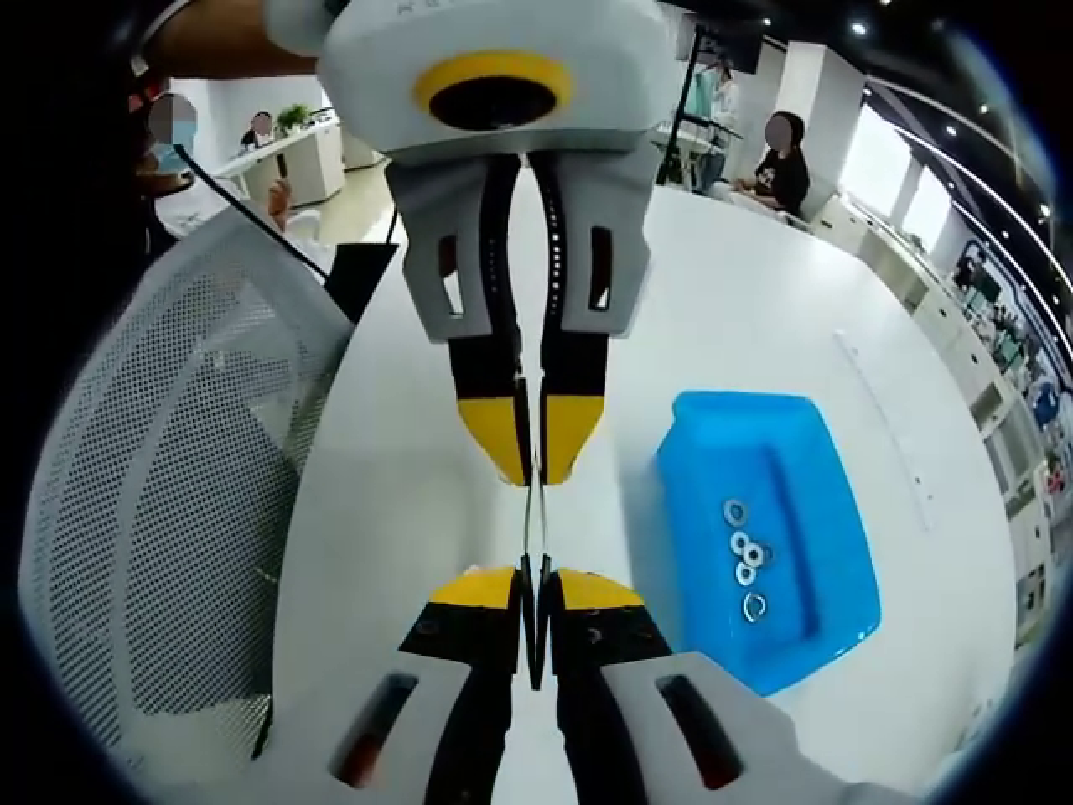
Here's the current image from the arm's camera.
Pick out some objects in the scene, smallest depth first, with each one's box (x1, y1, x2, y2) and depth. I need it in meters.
1. blue plastic tray: [657, 392, 880, 696], 0.156 m
2. metal washer: [739, 542, 766, 570], 0.180 m
3. metal washer: [723, 498, 748, 528], 0.197 m
4. white cabinet: [282, 126, 345, 206], 2.028 m
5. white cabinet: [342, 132, 381, 171], 2.710 m

